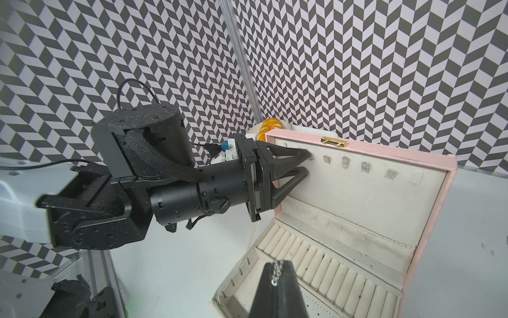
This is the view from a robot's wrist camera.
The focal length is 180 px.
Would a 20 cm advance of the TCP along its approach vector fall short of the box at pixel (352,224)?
nope
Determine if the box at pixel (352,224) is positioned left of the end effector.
nope
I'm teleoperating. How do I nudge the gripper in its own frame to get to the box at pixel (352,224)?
right 13.1 cm, down 11.1 cm and forward 14.4 cm
